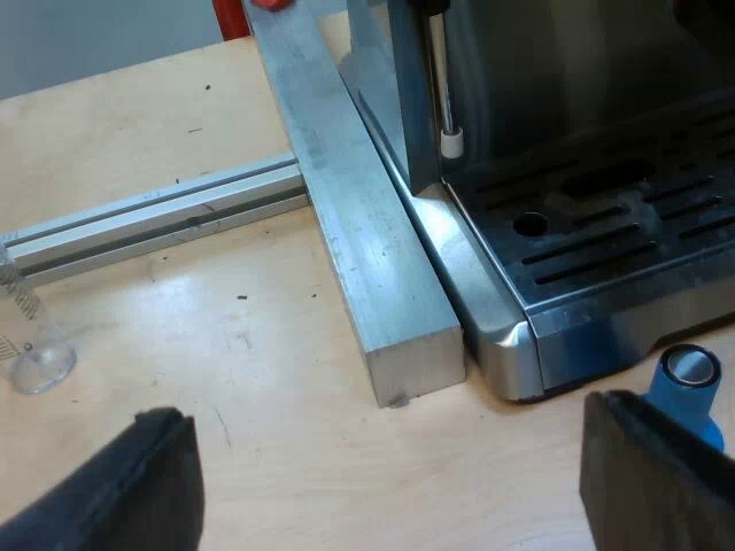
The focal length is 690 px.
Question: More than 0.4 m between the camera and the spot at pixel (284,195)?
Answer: Yes

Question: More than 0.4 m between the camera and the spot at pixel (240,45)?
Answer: Yes

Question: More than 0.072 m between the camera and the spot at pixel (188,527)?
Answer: Yes

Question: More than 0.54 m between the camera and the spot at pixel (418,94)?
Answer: No

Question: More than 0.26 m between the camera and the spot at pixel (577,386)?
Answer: Yes

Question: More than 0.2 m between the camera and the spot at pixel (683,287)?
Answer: Yes

